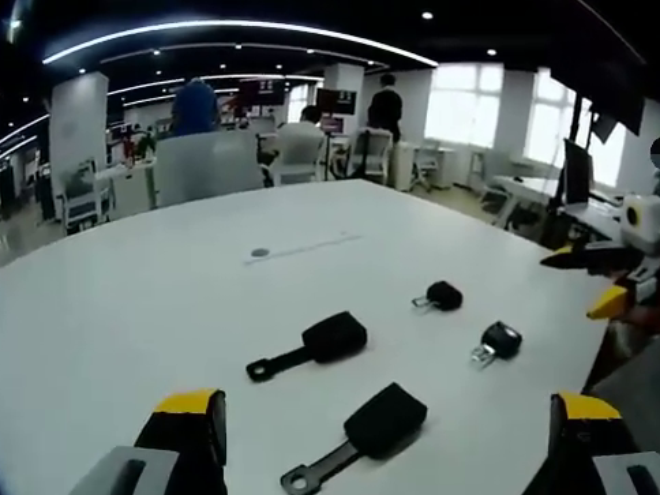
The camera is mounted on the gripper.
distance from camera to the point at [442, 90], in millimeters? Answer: 4722 millimeters
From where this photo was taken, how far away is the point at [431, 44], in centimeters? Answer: 393.8 centimeters
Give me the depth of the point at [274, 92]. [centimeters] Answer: 309.6 centimeters
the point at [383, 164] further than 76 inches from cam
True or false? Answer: true
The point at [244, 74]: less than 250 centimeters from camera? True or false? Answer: false
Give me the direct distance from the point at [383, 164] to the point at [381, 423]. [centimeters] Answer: 327.4 centimeters
